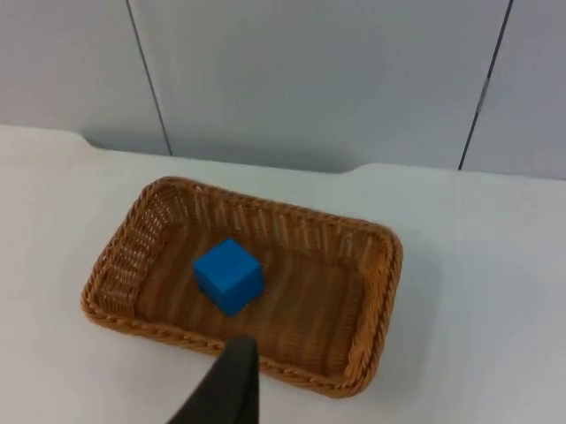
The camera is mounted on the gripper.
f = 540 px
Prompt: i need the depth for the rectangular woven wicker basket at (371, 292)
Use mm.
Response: That's 556 mm.

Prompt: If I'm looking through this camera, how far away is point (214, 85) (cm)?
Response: Depth: 67.6 cm.

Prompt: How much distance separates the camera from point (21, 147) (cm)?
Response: Estimated at 78.0 cm.

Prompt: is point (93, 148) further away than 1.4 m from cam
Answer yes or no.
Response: no

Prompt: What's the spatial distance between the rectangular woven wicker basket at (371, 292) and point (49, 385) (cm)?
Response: They're about 33.6 cm apart.

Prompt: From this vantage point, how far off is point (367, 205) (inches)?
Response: Depth: 26.7 in.

